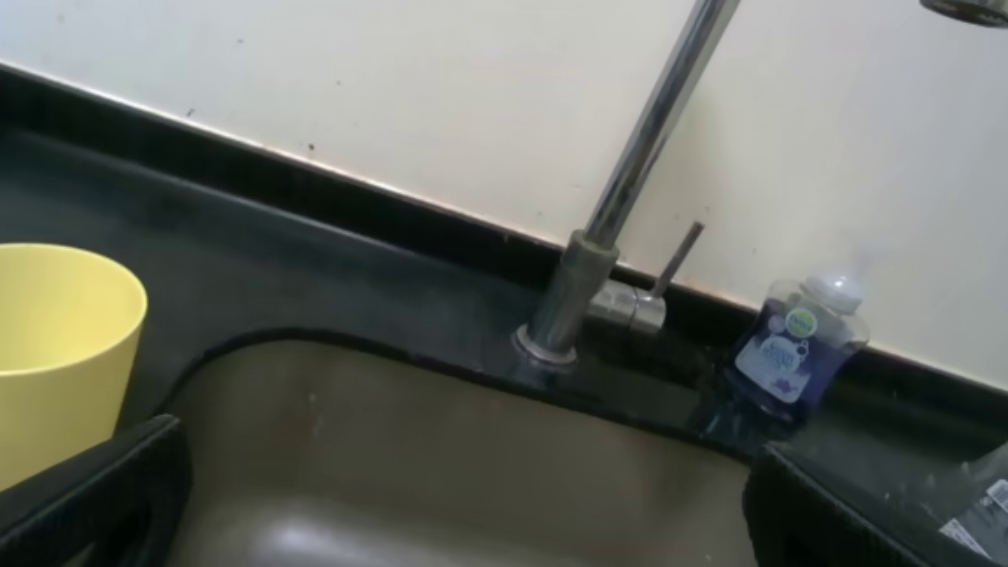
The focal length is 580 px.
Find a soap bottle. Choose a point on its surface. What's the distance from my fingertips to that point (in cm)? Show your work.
Where the fingertips would meet: at (470, 464), depth ≈ 9.7 cm
Soap bottle: at (807, 335), depth ≈ 43.7 cm
Forward = object depth - fingertip depth = 43.7 - 9.7 = 34.0 cm
Right of the fingertips ≈ 26.0 cm
Down from the fingertips ≈ 2.2 cm
Total distance = √(forward² + right² + down²) = √(34.0² + 26.0² + 2.2²) = 42.9 cm
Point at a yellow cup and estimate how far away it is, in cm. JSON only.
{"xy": [28, 310], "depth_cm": 24.3}
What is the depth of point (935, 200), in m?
0.48
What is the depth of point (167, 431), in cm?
9.1
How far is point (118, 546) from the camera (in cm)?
7.8
